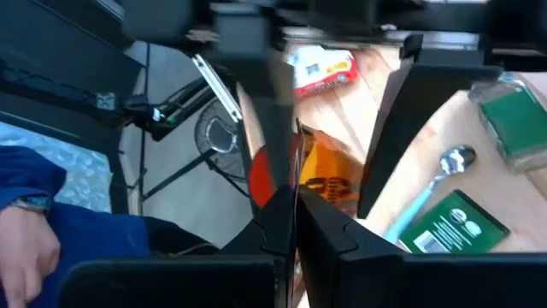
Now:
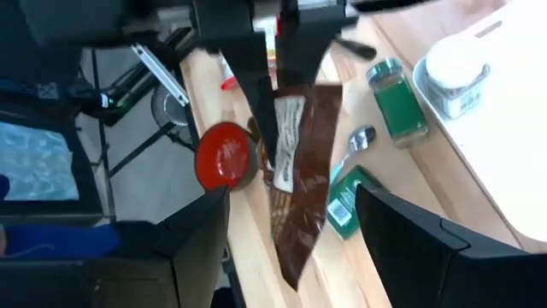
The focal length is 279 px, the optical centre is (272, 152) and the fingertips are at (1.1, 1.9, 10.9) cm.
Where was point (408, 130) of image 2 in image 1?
[537, 145]
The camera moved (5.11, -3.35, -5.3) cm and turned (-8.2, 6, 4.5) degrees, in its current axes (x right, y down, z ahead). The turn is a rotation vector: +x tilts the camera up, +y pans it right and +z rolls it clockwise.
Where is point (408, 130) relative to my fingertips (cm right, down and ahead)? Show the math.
Match in image 1: (537, 145)
Lens distortion: small
Corrected for the turn = (537, 145) rotated by (8.2, -6, -4.5) degrees = (488, 89)
Shift in x = 488 − 408 = 80 px
Pixels from centre = 488 − 272 = 216 px
Depth = (focal length × move right − pixels from centre × move ahead) / shift = (279 × 5.11 − 216 × (-5.3)) / 80 = (1425.69 − (-1144.8)) / 80 = 2570.49 / 80 = 32.1 cm
Right of the camera ≈ 15.8 cm
Down from the camera ≈ -2.5 cm
From the fingertips = (right, down, depth) − fingertips = (15.8, -2.5, 32.1) − (1.1, 1.9, 10.9) = (14.7, -4.4, 21.2) cm
Between the fingers? no
